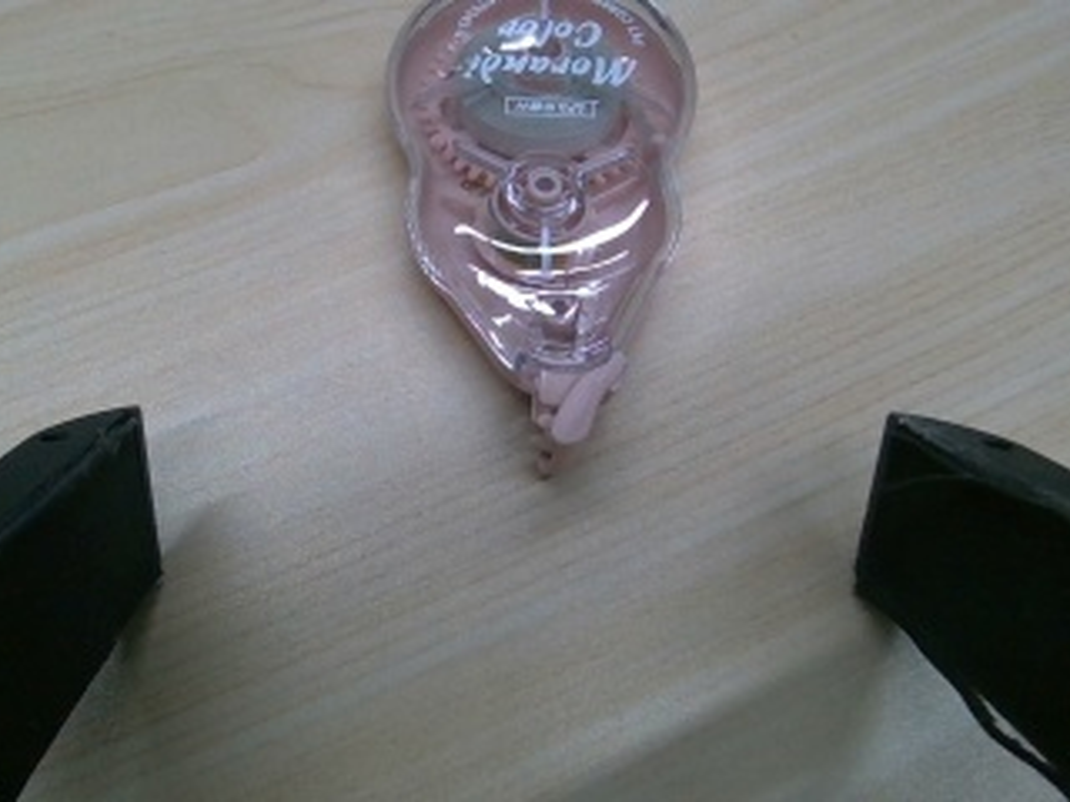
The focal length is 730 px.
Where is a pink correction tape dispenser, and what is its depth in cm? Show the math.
Pixel: (543, 91)
Endpoints: (412, 237), (677, 237)
Span in the image = 677 − 412 = 265 px
Actual span ≈ 4.1 cm
Distance = focal length × actual span ÷ span in the image = 730 × 4.1 ÷ 265 = 11.3 cm
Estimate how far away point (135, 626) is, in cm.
9.5
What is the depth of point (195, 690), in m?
0.091
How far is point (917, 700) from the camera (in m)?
0.090
